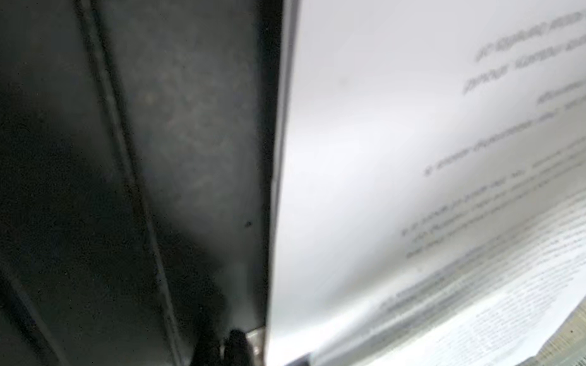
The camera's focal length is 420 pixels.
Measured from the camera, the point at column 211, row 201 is 7.4 cm away.
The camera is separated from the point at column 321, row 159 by 7.8 cm.
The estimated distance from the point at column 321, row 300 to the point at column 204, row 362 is 3.7 cm.
